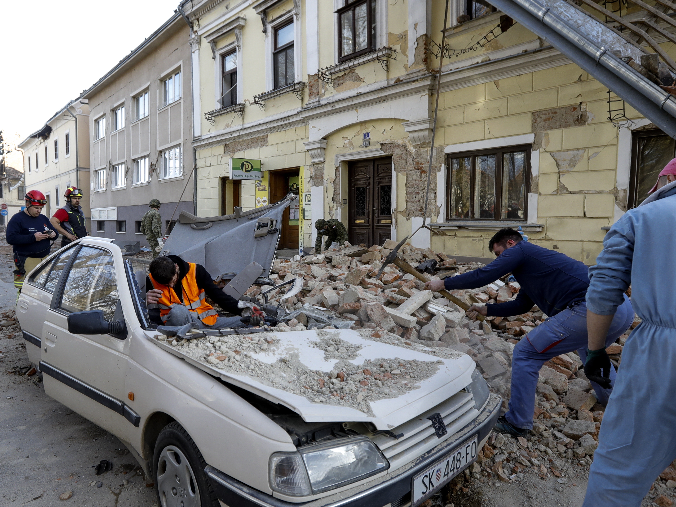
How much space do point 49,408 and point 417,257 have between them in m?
5.57

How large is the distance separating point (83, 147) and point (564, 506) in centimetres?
3171

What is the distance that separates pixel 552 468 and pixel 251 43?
12.8 metres

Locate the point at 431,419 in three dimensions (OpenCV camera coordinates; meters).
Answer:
(0.44, 0.78, 1.97)

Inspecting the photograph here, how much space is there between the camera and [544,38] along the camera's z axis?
5574 millimetres

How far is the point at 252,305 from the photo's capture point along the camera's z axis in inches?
132

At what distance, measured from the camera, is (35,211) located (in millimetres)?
6036

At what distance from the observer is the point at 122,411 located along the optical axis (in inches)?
90.5

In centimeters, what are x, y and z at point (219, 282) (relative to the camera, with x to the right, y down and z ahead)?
(-126, 31, 449)

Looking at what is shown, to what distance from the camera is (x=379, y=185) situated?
956cm

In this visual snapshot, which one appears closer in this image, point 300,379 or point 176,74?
point 300,379

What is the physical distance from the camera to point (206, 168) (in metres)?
14.3

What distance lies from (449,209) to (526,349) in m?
5.62

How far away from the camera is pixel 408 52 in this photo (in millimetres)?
8369

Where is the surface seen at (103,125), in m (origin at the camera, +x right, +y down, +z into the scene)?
(-12.90, -7.05, 23.27)

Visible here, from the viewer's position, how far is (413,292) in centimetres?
489

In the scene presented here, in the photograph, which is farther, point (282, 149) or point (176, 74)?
point (176, 74)

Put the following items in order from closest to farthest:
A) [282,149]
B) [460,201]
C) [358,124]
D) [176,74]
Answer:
[460,201] < [358,124] < [282,149] < [176,74]

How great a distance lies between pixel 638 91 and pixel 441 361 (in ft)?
14.1

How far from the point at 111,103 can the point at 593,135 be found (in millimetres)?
22554

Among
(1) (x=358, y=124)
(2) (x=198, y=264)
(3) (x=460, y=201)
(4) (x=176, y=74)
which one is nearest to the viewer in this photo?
(2) (x=198, y=264)

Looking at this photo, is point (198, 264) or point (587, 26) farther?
point (587, 26)

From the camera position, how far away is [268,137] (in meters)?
12.0
